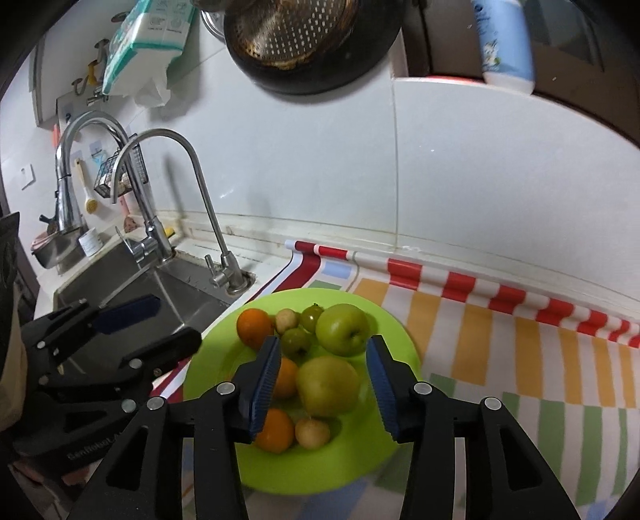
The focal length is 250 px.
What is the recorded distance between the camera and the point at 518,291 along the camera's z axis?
215mm

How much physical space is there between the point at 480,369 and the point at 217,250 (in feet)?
1.549

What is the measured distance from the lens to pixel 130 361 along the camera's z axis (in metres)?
0.088

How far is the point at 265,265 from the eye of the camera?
1.280ft

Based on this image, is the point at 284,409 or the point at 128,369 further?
the point at 284,409

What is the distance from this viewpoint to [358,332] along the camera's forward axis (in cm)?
21.2

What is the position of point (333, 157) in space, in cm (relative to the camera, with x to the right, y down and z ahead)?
(1.2, -14.2, 27.3)

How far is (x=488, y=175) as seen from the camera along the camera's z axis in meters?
0.194

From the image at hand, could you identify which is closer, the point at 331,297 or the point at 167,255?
the point at 331,297

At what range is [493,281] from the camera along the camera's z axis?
0.769 feet

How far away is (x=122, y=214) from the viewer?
760mm

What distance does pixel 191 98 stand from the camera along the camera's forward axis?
1.008 feet

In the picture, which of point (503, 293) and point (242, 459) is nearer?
point (242, 459)

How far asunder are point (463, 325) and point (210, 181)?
0.473 m

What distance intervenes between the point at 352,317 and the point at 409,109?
213 mm

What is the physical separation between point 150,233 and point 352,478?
56.7cm

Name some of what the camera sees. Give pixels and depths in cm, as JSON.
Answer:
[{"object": "green tomato", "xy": [296, 342], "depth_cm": 22.7}]

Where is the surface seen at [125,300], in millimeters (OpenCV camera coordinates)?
(-420, 54, 397)
